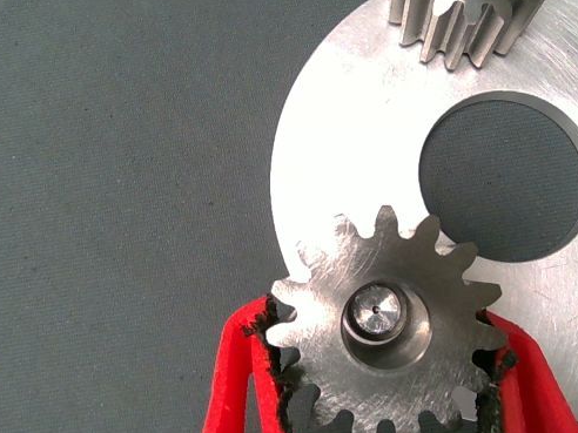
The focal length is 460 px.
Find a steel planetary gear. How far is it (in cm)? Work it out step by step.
Pixel: (385, 331)
Endpoints: (335, 233), (451, 426)
Apparent size = √((451 - 335)² + (426 - 233)²) = 225 px
Real size ≈ 3.7 cm
Depth = focal length · real size / apparent size = 460 · 3.7 / 225 = 7.6 cm
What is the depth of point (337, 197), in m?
0.130
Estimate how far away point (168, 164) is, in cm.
13.9
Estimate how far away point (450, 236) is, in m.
0.131
